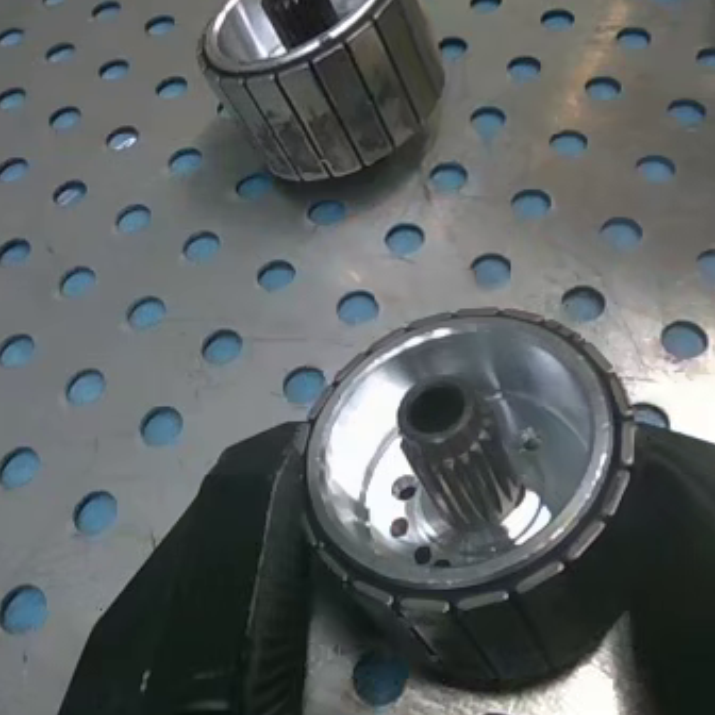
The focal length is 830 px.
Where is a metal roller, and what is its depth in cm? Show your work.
Pixel: (320, 54)
Endpoints: (226, 105), (424, 17)
Span in the image = √((424 - 226)² + (105 - 17)²) = 217 px
Real span ≈ 3.4 cm
Depth = focal length × real span / span in the image = 830 × 3.4 / 217 = 13.0 cm
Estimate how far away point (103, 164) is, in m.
0.157
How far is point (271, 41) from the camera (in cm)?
14.1
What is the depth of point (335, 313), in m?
0.130
